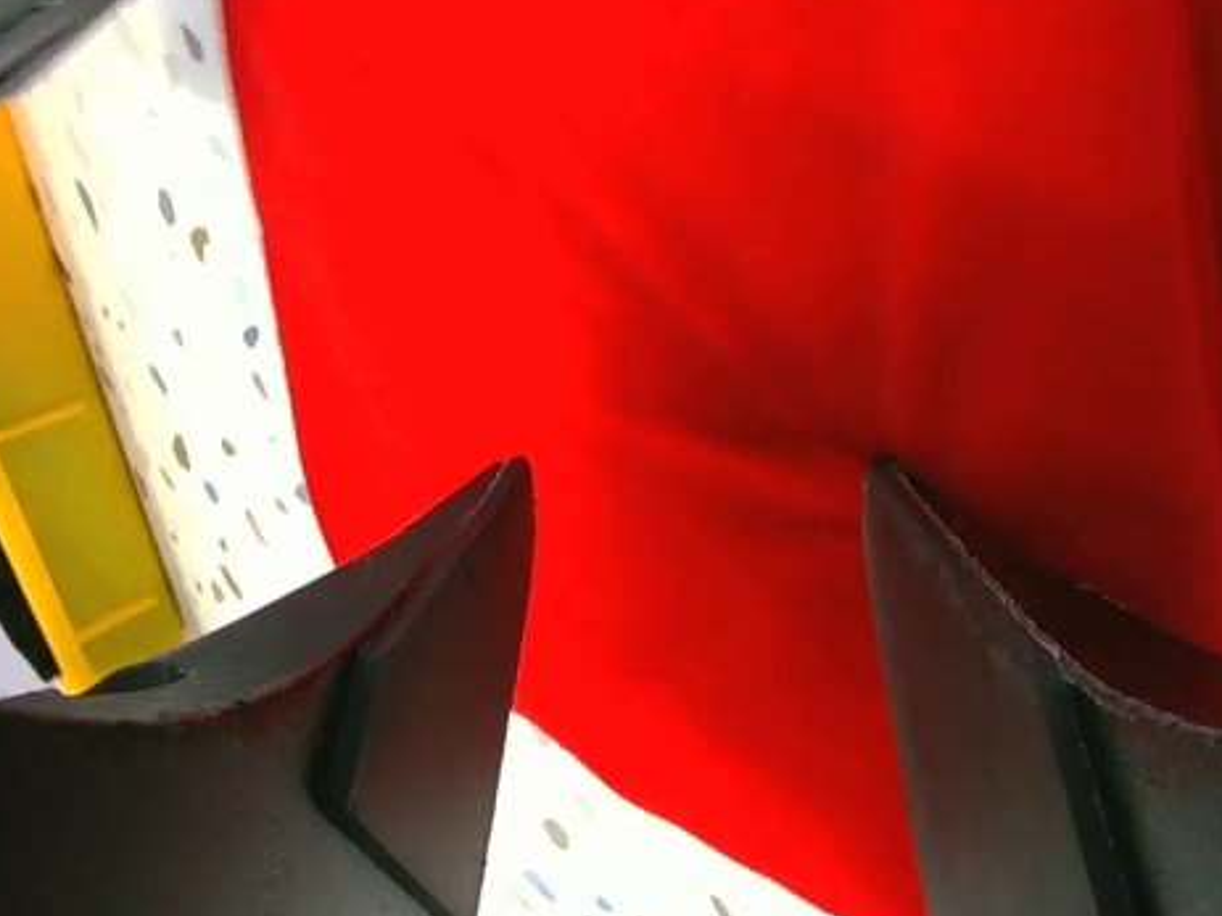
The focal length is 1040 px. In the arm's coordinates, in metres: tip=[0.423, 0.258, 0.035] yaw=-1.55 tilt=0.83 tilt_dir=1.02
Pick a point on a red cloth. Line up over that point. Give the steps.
Red cloth: pixel (758, 101)
Spot straight below the gripper: (732, 466)
Gap right in the image ≈ 0.005 m
Gap up in the image ≈ 0.055 m
Image right, in the arm's axes = (cos(yaw), sin(yaw)) = (cos(-1.55), sin(-1.55)) = (0.021, -1.000)
Image up, in the arm's axes = (-sin(yaw), cos(yaw)) = (1.000, 0.021)
Move = gap right * image right + gap up * image up = 0.005 * (0.021, -1.000) + 0.055 * (1.000, 0.021) = (0.055, -0.004) m
New position = tip + move = (0.423, 0.258) + (0.055, -0.004) = (0.478, 0.254) m
Length of the move = sqrt(0.055^2 + (-0.004)^2) = 0.055 m
Lined up already (within 0.02 m)? 0.055 >= 0.02, so no
